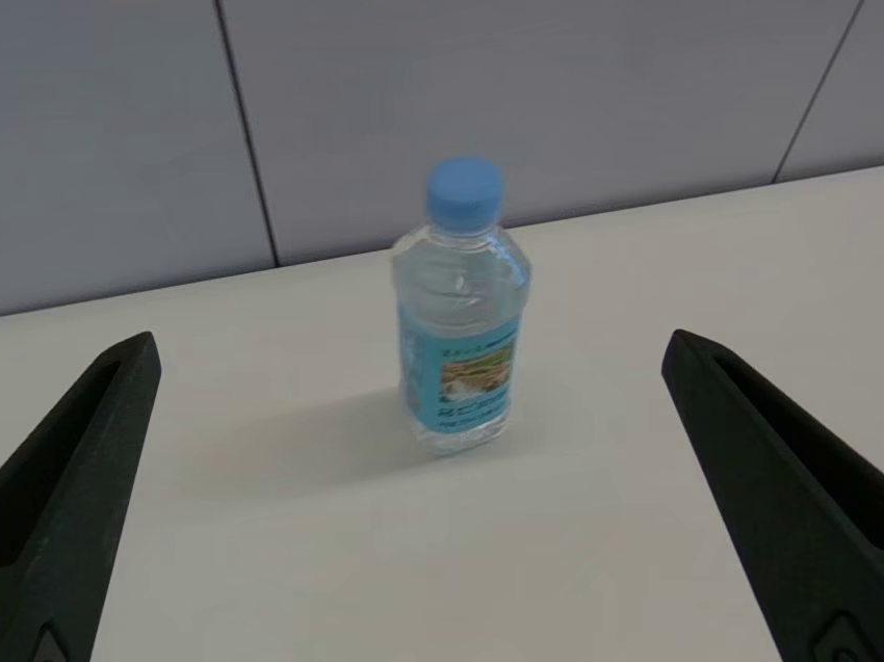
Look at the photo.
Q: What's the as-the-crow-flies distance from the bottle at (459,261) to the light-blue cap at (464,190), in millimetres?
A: about 32 mm
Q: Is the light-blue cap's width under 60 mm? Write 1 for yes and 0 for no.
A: 1
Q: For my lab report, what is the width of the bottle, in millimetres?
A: about 61 mm
